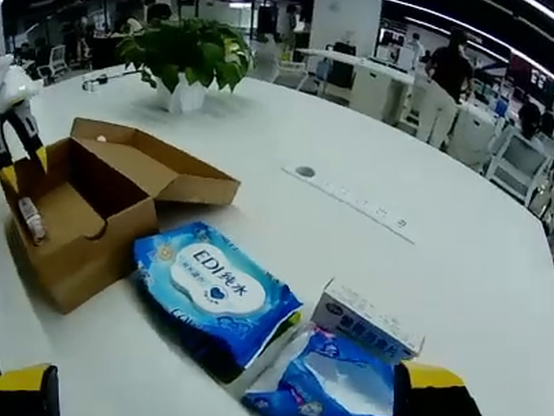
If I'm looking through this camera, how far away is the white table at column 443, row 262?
roughly 430 mm
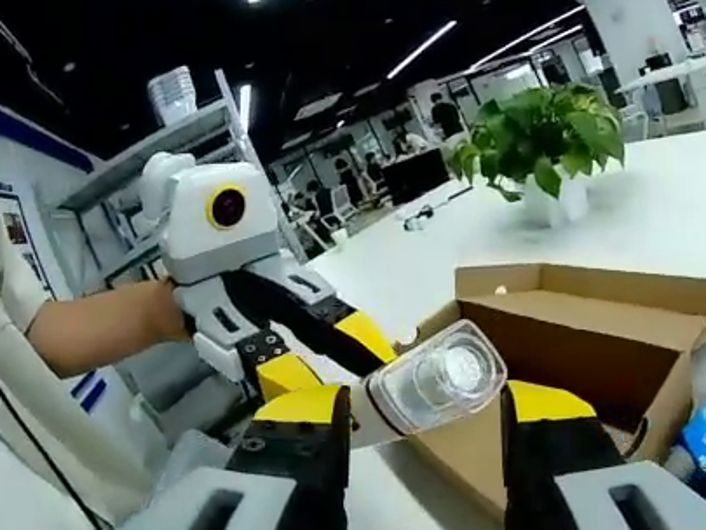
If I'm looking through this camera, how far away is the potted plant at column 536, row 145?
roughly 580 mm
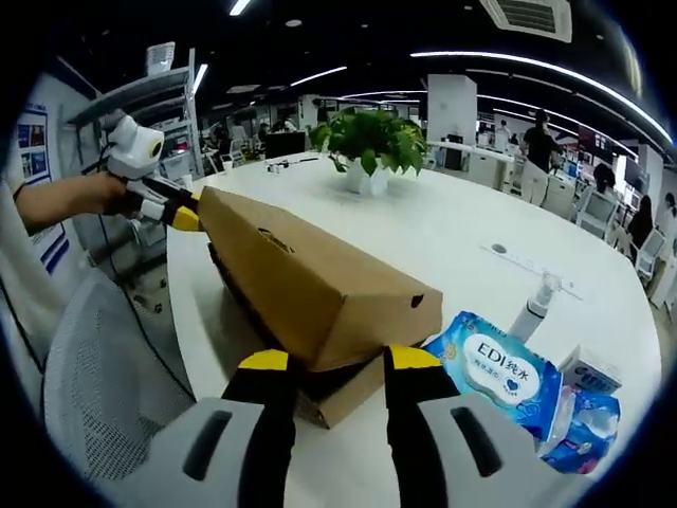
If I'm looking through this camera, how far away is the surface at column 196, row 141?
roughly 1580 mm
